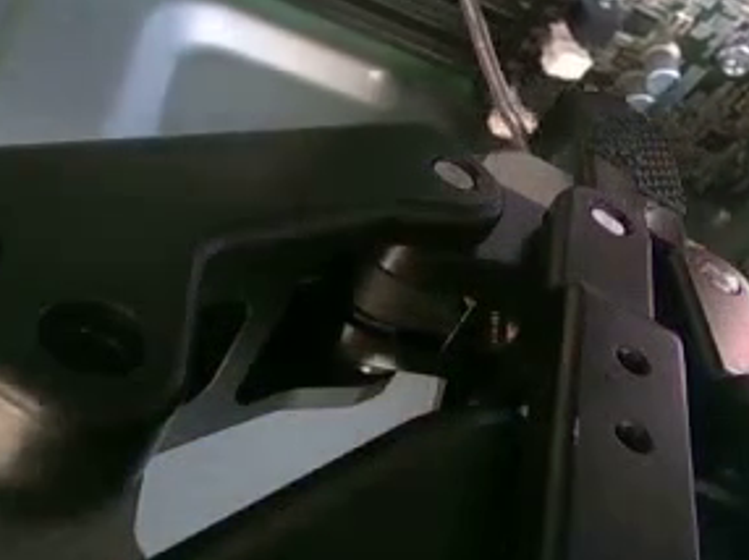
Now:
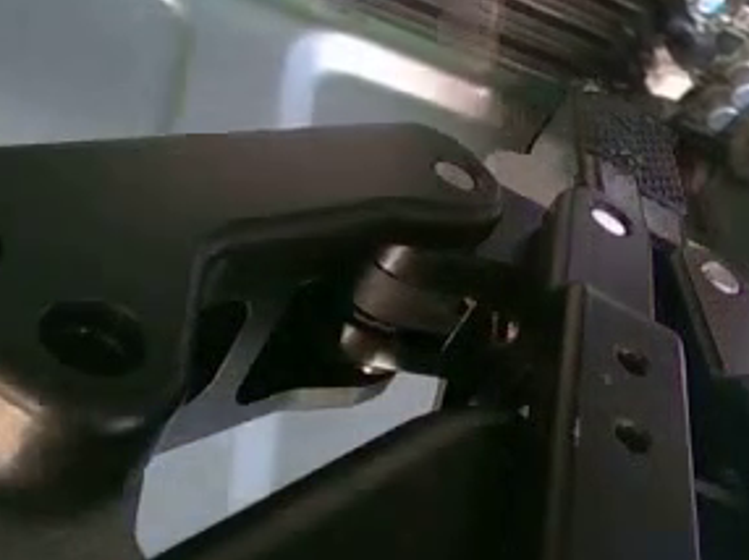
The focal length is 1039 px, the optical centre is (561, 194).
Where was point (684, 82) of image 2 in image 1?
[583, 62]
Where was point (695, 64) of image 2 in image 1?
[594, 41]
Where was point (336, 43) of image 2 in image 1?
[201, 12]
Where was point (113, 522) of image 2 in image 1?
on the gripper
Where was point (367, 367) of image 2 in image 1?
on the gripper
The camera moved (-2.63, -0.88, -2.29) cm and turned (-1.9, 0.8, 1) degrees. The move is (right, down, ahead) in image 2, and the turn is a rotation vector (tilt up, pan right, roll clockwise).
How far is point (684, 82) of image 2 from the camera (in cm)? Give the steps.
In image 1: (583, 62)
Lens distortion: small
With the camera's turn undone = (583, 62) rotated by (1.9, -0.8, -1) degrees = (566, 27)
Shift in x = 566 - 684 = -118 px
Pixels from centre = 566 - 561 = 5 px
Depth = (focal length × move right - pixels from centre × move ahead) / shift = (1039 × (-2.63) - 5 × (-2.29)) / (-118) = (-2732.57 - (-11.45)) / (-118) = -2721.12 / (-118) = 23.1 cm
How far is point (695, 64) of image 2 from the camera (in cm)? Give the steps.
In image 1: (594, 41)
Lens distortion: small
With the camera's turn undone = (594, 41) rotated by (1.9, -0.8, -1) degrees = (577, 5)
Shift in x = 577 - 695 = -118 px
Pixels from centre = 577 - 561 = 16 px
Depth = (focal length × move right - pixels from centre × move ahead) / shift = (1039 × (-2.63) - 16 × (-2.29)) / (-118) = (-2732.57 - (-36.64)) / (-118) = -2695.93 / (-118) = 22.8 cm
